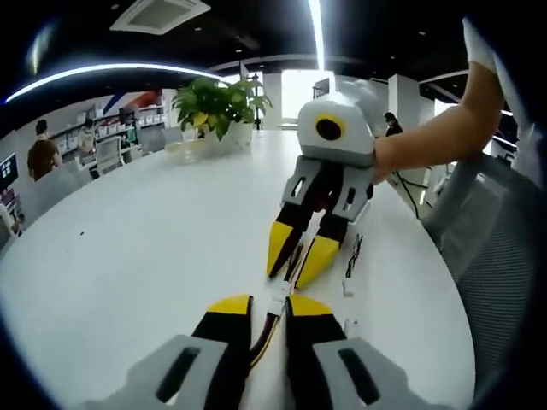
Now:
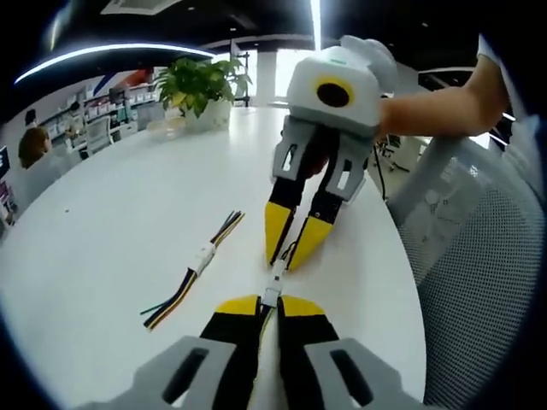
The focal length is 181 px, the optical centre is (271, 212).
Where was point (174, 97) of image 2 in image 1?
[196, 118]
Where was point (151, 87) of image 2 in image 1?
[160, 109]
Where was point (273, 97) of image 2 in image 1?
[281, 119]
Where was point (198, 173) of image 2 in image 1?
[237, 199]
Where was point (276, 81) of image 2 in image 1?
[282, 103]
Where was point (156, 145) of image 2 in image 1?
[177, 167]
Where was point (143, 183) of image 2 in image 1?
[173, 208]
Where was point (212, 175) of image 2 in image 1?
[253, 201]
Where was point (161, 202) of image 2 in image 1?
[203, 230]
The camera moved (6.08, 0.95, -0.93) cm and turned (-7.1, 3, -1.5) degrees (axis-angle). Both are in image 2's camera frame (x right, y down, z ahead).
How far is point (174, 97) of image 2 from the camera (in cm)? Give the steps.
Same point in image 1: (196, 118)
Lens distortion: too large to triangulate
Estimated depth ≈ 45.7 cm
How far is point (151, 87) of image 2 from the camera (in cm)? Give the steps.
Same point in image 1: (160, 109)
Lens distortion: too large to triangulate
Estimated depth ≈ 402.4 cm
